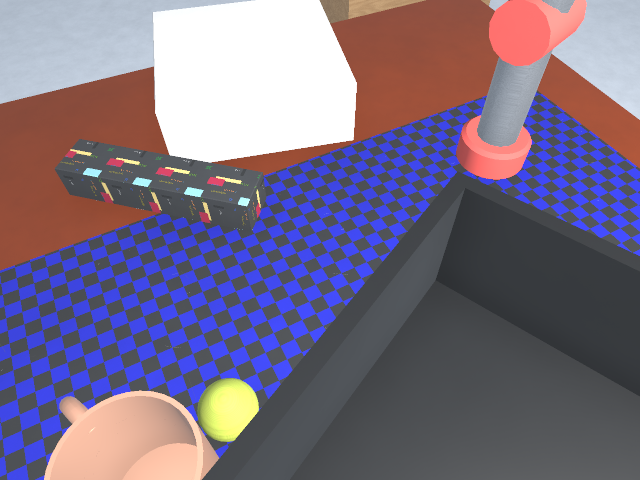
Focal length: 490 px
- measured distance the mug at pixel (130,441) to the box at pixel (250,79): 35 cm
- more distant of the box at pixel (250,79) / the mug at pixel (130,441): the box
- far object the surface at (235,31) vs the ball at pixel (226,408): the surface at (235,31)
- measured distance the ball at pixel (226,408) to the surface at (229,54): 37 cm
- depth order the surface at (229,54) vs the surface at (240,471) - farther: the surface at (229,54)
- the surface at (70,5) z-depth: 212 cm
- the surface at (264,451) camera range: 25 cm
